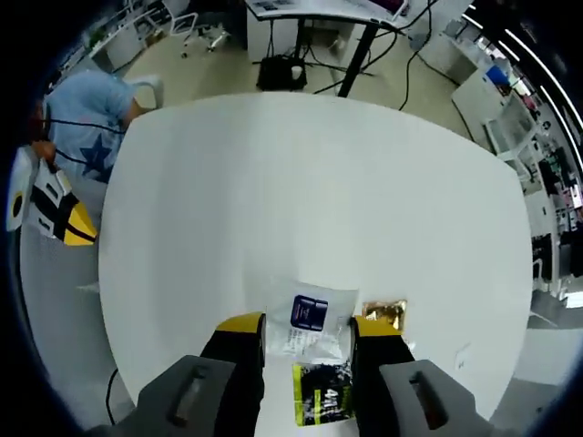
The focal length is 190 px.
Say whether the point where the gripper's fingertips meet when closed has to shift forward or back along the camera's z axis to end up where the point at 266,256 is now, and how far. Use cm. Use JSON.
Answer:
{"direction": "forward", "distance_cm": 6.8}

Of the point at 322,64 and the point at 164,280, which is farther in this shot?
the point at 322,64

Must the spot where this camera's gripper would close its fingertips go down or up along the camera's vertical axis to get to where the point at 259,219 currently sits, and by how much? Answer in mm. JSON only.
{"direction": "up", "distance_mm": 64}

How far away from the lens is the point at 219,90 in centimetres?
105.3

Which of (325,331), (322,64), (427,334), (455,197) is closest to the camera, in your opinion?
(325,331)

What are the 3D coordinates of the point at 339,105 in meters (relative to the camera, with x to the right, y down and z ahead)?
(0.055, -0.191, 0.252)

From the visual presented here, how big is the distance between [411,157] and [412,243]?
13.8cm

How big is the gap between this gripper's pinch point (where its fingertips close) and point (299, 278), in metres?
0.071

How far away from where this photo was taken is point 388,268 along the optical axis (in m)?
0.214

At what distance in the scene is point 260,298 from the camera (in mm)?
187

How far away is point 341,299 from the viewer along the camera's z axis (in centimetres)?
11.3

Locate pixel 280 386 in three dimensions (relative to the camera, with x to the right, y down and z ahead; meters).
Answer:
(-0.028, 0.186, 0.168)

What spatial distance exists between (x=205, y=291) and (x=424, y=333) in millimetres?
291

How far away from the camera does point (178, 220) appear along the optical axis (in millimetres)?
187

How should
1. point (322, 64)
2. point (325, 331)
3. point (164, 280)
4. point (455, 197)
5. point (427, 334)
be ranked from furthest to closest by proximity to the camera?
point (322, 64)
point (455, 197)
point (427, 334)
point (164, 280)
point (325, 331)

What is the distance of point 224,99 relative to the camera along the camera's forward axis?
226mm

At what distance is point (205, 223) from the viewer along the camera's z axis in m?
0.192

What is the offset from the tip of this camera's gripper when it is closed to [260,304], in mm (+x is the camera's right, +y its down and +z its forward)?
(-56, 24, 58)

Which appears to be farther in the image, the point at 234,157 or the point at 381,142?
the point at 381,142

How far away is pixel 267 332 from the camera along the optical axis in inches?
4.39

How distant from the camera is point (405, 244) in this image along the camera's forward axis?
22.4 centimetres

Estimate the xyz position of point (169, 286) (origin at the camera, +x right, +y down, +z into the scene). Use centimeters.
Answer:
(-15.1, 6.6, 17.2)

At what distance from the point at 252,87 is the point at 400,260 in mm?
1452

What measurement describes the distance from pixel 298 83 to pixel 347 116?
1.186m

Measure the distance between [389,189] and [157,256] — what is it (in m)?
0.302

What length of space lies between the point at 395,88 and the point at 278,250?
78.95 inches

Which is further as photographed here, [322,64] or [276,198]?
[322,64]
